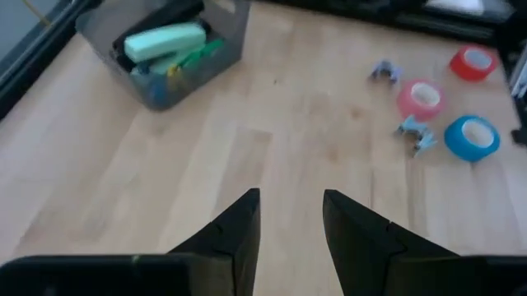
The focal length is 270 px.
[INFO] the tapes @ (422, 97) side relative to gripper (left/right): Right.
[INFO] the tapes @ (422, 97) observed depth: 39.3 cm.
